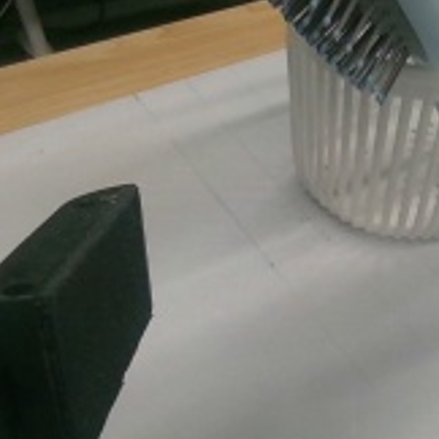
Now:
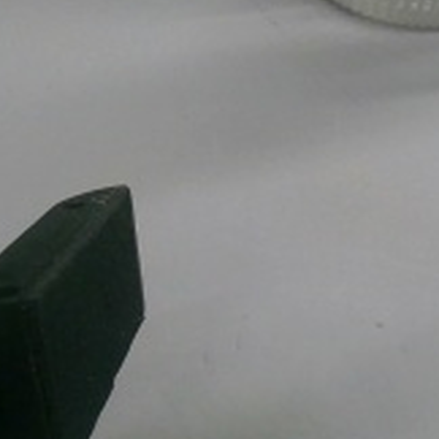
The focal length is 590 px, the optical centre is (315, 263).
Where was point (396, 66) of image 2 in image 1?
[410, 306]
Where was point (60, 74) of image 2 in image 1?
hidden
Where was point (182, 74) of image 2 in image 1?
[174, 376]
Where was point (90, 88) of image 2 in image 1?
hidden
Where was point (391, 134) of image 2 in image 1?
[412, 429]
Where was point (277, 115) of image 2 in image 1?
[282, 425]
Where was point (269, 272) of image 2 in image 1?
out of view
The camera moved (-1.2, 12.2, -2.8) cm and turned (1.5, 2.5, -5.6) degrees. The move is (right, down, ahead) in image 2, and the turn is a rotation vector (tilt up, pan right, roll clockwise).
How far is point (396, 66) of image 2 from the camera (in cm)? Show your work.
Same point in image 1: (410, 306)
Lens distortion: small
Without the rotation = (410, 306) rotated by (-1.5, -2.5, 5.6) degrees = (379, 329)
Shift in y = 329 - 66 = 263 px
Pixels from centre = 329 - 263 = 66 px
Depth = (focal length · move down - pixels from centre · move ahead) / shift = (590 · 12.2 - 66 · (-2.8)) / 263 = (7198 - (-184.8)) / 263 = 7382.8 / 263 = 28.1 cm
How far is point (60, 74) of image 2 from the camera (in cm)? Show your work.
Same point in image 1: hidden, so can't triangulate
Depth ≈ 23.4 cm
